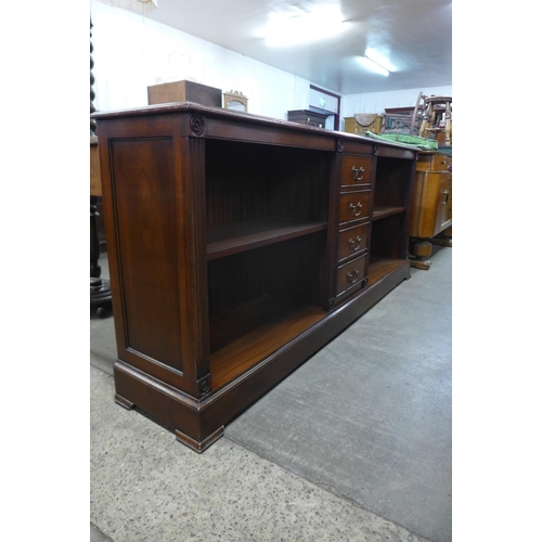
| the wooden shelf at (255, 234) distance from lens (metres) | 1.88 |
